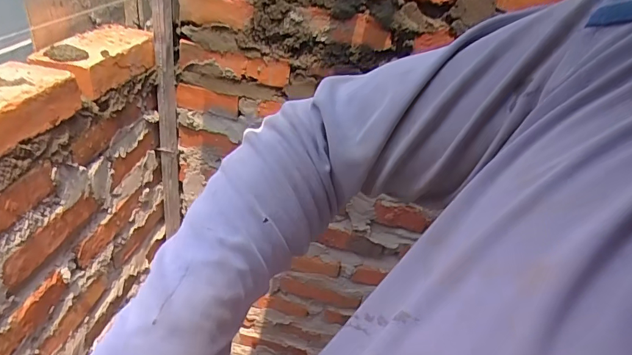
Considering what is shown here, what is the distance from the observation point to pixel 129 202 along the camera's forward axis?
702 millimetres

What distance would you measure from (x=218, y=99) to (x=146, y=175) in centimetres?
18.8

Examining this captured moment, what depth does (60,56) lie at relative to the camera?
53.7 centimetres

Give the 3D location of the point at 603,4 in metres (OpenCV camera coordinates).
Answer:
(0.124, -0.075, 0.209)

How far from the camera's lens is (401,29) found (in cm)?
67.4

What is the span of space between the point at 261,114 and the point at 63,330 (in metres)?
0.450

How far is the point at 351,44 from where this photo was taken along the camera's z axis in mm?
689

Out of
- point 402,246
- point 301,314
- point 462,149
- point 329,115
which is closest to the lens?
point 462,149

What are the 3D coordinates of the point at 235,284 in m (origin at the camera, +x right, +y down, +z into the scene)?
(-0.046, 0.061, 0.244)

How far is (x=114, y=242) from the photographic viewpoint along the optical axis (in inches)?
26.86

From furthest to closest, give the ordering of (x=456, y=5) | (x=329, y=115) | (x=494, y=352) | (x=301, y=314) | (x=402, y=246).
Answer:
1. (x=301, y=314)
2. (x=402, y=246)
3. (x=456, y=5)
4. (x=329, y=115)
5. (x=494, y=352)

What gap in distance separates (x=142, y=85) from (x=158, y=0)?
0.409ft

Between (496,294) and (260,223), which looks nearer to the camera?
(496,294)

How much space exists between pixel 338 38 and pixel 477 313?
0.567m

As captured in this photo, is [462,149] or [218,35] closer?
[462,149]

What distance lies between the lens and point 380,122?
10.85 inches

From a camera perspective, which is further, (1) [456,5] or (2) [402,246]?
(2) [402,246]

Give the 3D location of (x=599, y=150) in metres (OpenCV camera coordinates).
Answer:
(0.108, -0.010, 0.181)

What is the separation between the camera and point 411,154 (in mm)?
269

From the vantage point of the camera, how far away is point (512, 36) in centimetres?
24.3

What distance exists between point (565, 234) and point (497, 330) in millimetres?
43

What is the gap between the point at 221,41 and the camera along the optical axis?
679 mm

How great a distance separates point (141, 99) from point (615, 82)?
2.051 feet
